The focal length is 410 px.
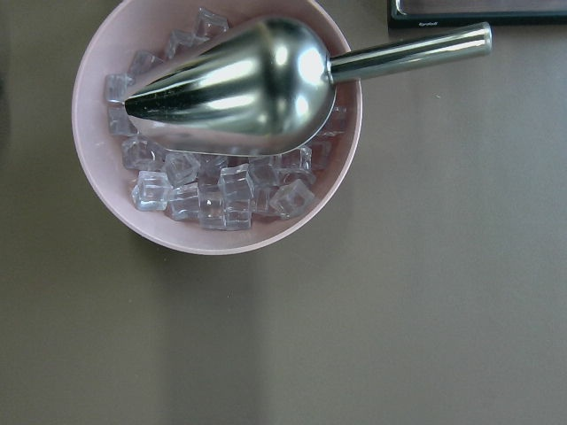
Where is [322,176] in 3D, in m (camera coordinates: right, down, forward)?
(0.029, -0.026, 0.313)

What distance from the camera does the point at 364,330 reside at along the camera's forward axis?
1.193 ft

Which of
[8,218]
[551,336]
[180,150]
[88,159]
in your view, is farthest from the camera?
[8,218]

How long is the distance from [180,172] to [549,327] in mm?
340

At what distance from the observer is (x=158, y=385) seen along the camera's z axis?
14.59 inches

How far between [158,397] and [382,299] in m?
0.220

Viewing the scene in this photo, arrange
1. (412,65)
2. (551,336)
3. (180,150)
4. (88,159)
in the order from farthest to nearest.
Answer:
(551,336)
(180,150)
(88,159)
(412,65)

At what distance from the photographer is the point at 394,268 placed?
0.364m

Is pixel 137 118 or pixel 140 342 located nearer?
pixel 137 118

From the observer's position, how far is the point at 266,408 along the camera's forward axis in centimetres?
36.5

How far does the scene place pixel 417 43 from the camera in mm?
245

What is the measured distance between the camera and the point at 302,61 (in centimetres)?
25.7

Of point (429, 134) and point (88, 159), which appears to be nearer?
point (88, 159)

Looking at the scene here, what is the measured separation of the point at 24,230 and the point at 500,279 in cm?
43.5

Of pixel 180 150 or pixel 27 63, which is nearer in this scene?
pixel 180 150

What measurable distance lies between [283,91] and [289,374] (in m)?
0.245

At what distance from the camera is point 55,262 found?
0.379 metres

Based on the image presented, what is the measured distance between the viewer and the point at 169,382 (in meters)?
0.370

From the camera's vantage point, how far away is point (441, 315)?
361 millimetres

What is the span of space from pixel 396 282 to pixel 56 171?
0.328m

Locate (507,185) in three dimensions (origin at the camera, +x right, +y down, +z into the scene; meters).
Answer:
(0.197, -0.023, 0.362)

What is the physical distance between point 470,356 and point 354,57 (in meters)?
0.273

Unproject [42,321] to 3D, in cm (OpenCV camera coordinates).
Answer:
(-22.4, 10.2, 37.8)
